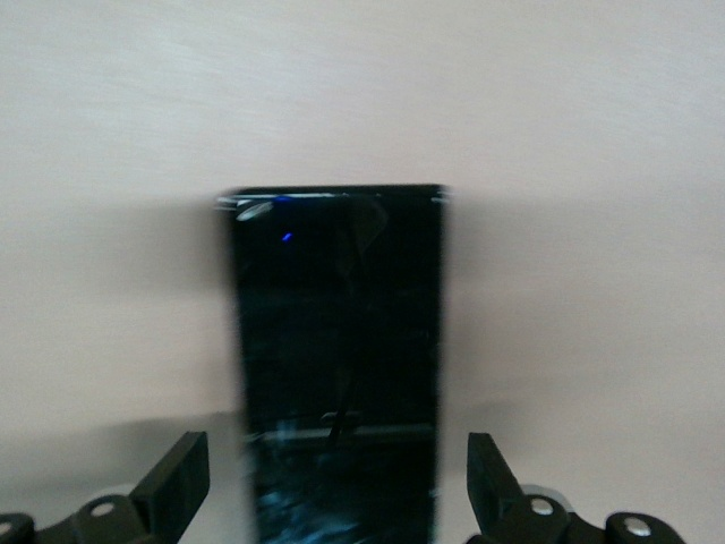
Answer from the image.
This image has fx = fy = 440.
In this camera frame, is the slab @ (337, 341) above or below where the gripper is pointing, i.e. should it move up or down?
Answer: Up in the wrist-cam view.
